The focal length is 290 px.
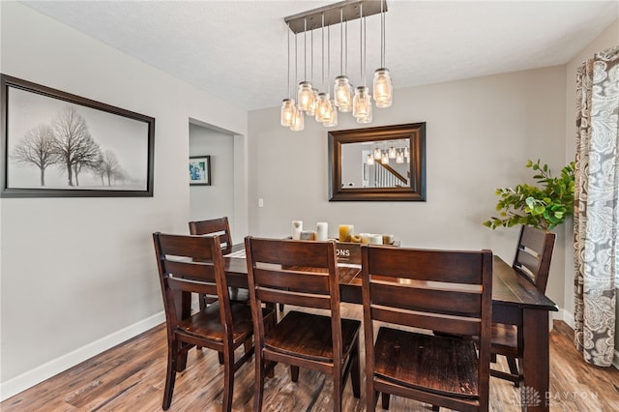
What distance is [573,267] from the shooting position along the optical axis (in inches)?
102

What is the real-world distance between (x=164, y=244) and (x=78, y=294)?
1.19 metres

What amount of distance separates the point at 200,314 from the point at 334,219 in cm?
209

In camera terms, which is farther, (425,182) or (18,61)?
(425,182)

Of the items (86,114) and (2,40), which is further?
(86,114)

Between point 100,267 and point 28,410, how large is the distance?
0.92 m

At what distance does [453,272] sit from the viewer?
3.34ft

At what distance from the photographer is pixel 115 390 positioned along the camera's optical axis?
70.2 inches

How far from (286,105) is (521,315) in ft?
5.70

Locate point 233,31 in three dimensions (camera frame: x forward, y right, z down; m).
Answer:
(2.09, -0.55, -1.27)

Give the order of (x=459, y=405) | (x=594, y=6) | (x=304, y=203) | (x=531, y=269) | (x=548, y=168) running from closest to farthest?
(x=459, y=405), (x=531, y=269), (x=594, y=6), (x=548, y=168), (x=304, y=203)

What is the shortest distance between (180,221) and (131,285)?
0.75 meters

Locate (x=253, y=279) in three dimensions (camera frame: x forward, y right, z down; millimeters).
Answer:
(1393, -270, 359)

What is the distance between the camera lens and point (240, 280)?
1.58 meters

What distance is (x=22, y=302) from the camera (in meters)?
1.81

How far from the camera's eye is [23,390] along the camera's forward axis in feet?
5.84

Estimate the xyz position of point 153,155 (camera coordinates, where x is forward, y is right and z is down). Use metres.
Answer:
(2.63, -1.43, -0.47)

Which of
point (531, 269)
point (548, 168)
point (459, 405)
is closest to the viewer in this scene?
point (459, 405)

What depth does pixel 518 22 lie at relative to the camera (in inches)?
79.4

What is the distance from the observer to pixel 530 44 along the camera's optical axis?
91.1 inches

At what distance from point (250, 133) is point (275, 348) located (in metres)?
3.15

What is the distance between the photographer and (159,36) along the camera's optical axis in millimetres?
2146
